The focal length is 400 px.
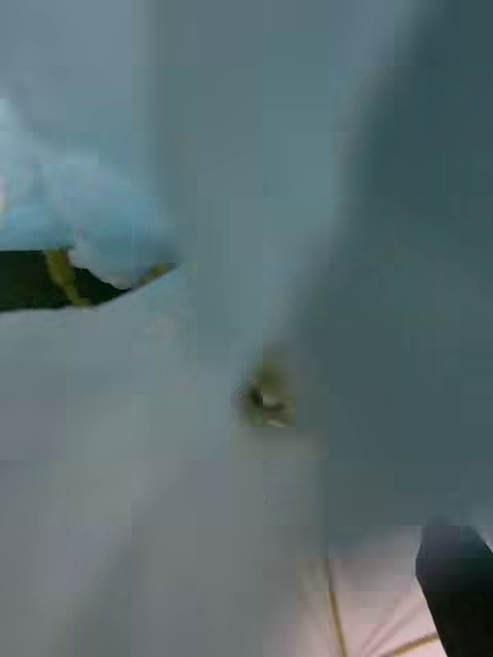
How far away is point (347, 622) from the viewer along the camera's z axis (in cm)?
19.2

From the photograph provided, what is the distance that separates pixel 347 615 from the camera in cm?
18.9

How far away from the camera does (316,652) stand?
0.199 meters

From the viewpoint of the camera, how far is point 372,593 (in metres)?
0.186

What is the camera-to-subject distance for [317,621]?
18.6 cm

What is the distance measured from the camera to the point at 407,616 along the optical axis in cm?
20.0

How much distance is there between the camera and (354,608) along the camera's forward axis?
7.40 inches
